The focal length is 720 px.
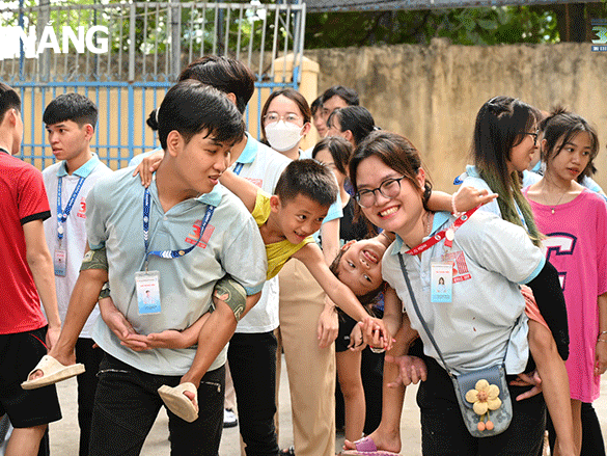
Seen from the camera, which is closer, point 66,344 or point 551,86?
point 66,344

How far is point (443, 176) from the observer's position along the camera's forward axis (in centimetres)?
820

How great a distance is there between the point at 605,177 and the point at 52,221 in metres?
6.57

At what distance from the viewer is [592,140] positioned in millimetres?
3204

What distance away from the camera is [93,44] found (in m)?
8.27

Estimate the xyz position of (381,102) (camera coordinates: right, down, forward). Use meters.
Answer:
(0.90, -1.45, 8.30)

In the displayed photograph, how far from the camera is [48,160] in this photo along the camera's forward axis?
795 centimetres

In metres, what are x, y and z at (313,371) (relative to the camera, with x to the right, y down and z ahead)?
(0.05, 0.65, 3.23)

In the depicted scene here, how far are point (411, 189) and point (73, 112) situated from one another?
206cm

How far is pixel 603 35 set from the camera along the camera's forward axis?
8.72m

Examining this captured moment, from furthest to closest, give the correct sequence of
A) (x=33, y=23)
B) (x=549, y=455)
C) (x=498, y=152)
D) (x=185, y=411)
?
(x=33, y=23) > (x=549, y=455) > (x=498, y=152) > (x=185, y=411)

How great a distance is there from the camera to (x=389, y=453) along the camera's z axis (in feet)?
8.07

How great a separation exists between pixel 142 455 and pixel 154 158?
2196 millimetres

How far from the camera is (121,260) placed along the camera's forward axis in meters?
2.22

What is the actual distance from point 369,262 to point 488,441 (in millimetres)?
732

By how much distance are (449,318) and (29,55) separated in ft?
23.6

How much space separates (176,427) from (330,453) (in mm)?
1215

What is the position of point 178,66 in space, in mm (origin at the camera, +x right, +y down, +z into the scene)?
(-1365, -1763, 7845)

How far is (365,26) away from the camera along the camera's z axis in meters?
10.0

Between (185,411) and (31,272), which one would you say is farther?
(31,272)

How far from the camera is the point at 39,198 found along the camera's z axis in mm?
3128

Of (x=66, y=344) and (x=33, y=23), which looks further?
(x=33, y=23)

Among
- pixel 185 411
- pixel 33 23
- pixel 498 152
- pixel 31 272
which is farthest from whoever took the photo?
pixel 33 23
